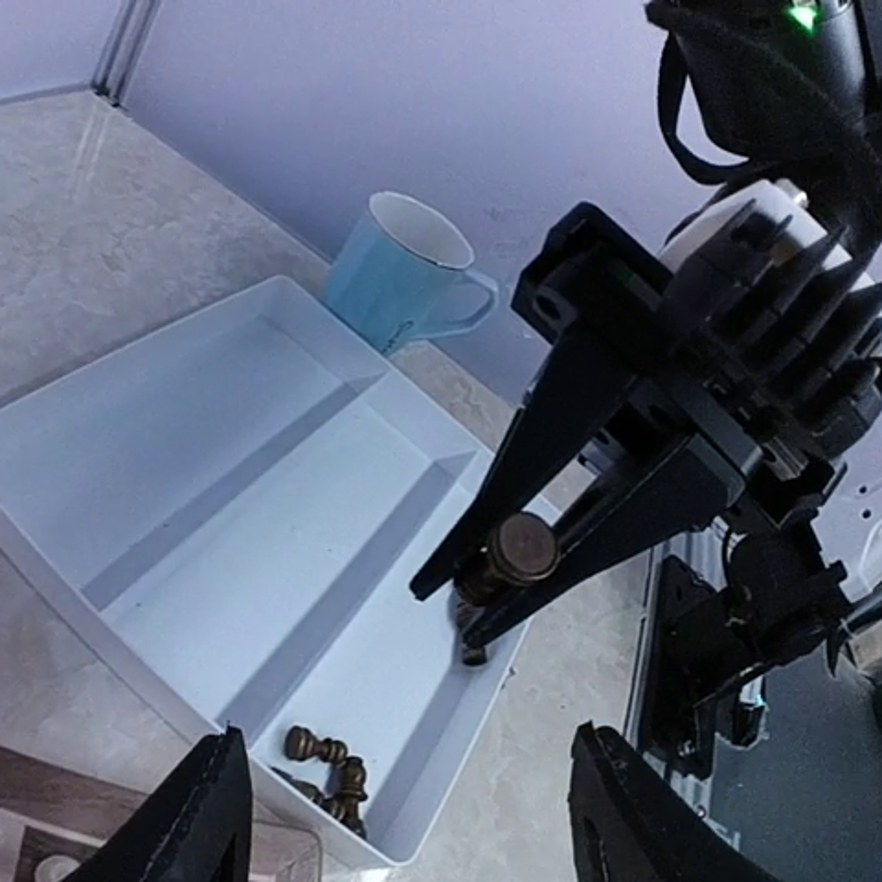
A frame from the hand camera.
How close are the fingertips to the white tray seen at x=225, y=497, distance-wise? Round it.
27 centimeters
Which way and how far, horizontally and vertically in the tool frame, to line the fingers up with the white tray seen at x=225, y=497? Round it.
left 9 centimeters; down 9 centimeters
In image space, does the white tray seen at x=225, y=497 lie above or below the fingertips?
above
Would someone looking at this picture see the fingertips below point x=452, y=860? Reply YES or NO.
NO
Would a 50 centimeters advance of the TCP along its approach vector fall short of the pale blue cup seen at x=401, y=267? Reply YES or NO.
NO
